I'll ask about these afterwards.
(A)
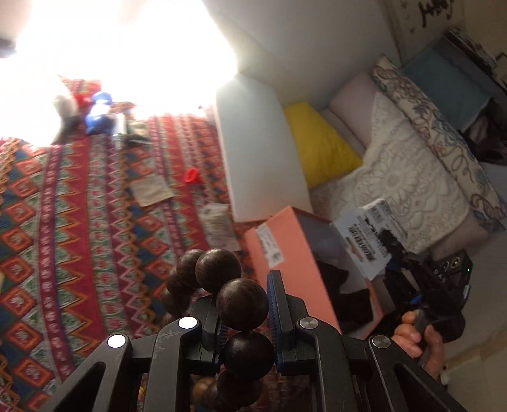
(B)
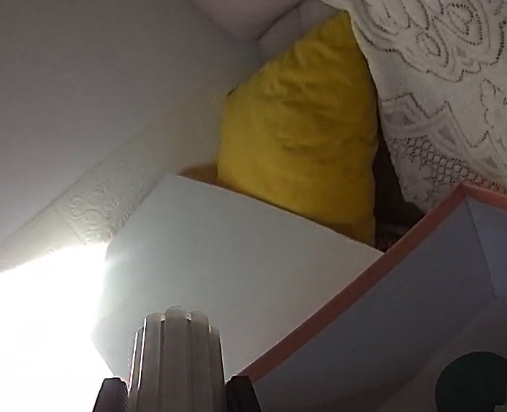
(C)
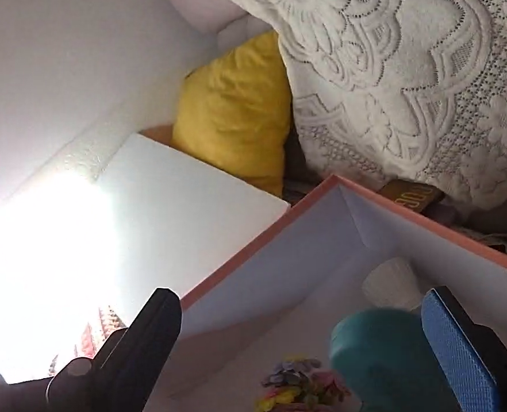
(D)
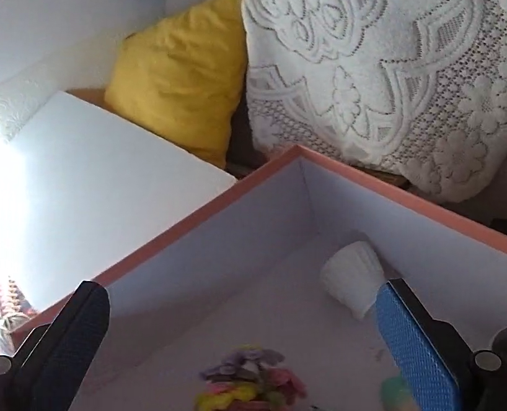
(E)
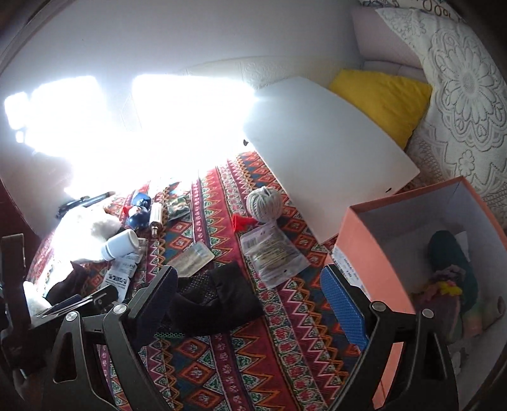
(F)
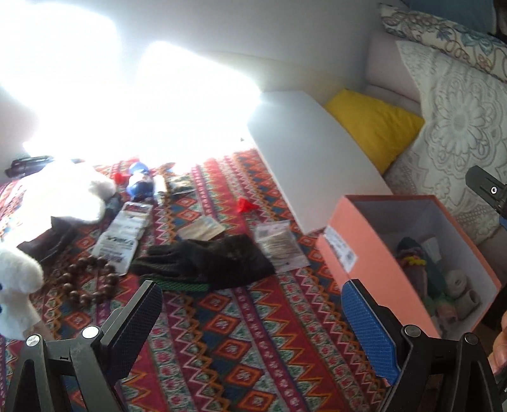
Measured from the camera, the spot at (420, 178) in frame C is 48.9 cm away.
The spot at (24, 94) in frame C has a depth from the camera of 70.5 cm.
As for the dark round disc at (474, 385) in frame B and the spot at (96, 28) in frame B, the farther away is the spot at (96, 28) in frame B.
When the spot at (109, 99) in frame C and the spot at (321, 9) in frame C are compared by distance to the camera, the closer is the spot at (321, 9) in frame C.
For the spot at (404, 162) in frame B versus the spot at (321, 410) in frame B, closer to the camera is the spot at (321, 410) in frame B.
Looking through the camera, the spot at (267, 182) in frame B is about 62.7 cm away.
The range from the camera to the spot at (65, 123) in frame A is 27.9 cm.
